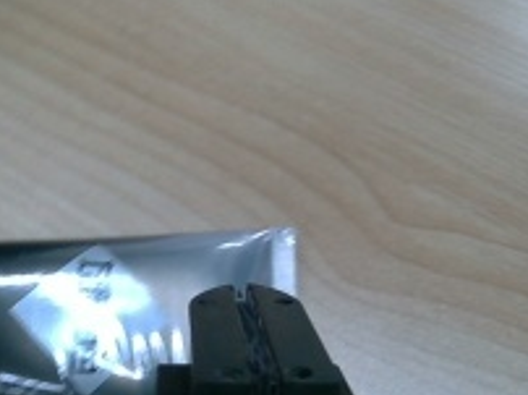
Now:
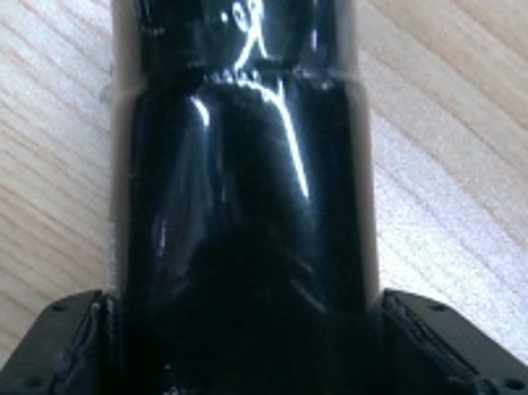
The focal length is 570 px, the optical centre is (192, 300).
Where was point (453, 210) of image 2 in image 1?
[176, 217]
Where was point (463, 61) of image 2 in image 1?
[175, 137]
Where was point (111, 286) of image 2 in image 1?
out of view
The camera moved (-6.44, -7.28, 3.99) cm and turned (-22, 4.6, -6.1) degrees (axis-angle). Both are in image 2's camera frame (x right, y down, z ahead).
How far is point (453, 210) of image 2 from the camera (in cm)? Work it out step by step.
In image 1: (176, 217)
Lens distortion: small
Without the rotation = (176, 217) rotated by (22, -4.6, 6.1) degrees = (147, -38)
Shift in x = 147 − 453 = -306 px
Pixels from centre = 147 − 192 = -45 px
Depth = (focal length × move right − pixels from centre × move ahead) ÷ shift = (570 × (-6.44) − (-45) × 3.99) ÷ (-306) = (-3670.8 − (-179.55)) ÷ (-306) = -3491.25 ÷ (-306) = 11.4 cm
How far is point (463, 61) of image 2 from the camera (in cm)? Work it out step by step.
In image 1: (175, 137)
Lens distortion: small
Without the rotation = (175, 137) rotated by (22, -4.6, 6.1) degrees = (155, -150)
Shift in x = 155 − 463 = -308 px
Pixels from centre = 155 − 192 = -37 px
Depth = (focal length × move right − pixels from centre × move ahead) ÷ shift = (570 × (-6.44) − (-37) × 3.99) ÷ (-308) = (-3670.8 − (-147.63)) ÷ (-308) = -3523.17 ÷ (-308) = 11.4 cm
